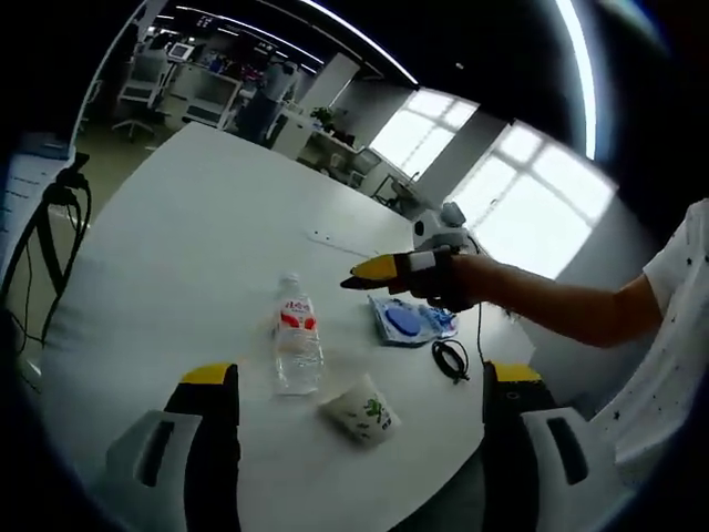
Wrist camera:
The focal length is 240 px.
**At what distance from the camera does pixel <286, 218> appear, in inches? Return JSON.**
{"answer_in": 21}

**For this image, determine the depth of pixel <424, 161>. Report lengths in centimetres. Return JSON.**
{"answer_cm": 342}

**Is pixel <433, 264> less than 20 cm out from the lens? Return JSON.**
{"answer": false}

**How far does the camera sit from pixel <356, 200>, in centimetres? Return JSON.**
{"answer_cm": 108}

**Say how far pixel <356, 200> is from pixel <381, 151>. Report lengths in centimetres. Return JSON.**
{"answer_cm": 370}

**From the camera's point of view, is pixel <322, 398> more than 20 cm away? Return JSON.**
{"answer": true}

